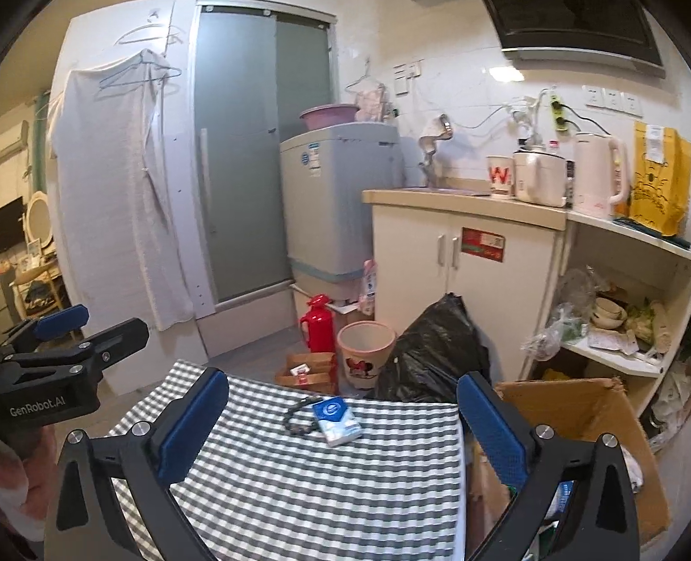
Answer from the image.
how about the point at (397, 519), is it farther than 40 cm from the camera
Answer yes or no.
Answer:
no
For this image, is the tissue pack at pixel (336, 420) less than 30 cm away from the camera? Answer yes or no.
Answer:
no
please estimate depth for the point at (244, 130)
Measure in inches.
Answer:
46.7
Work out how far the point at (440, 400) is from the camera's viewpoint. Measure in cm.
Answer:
75.5
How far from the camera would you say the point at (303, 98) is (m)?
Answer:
1.348
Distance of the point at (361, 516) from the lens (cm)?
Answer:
23.6
